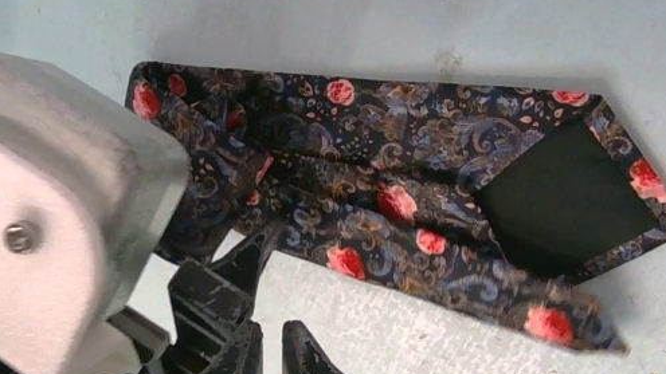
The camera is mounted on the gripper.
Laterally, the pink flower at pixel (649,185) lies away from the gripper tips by 13 cm to the right.
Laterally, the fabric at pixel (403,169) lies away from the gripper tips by 5 cm to the right.
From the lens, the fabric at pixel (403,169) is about 24 cm away.
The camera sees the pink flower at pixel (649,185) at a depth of 19 cm.
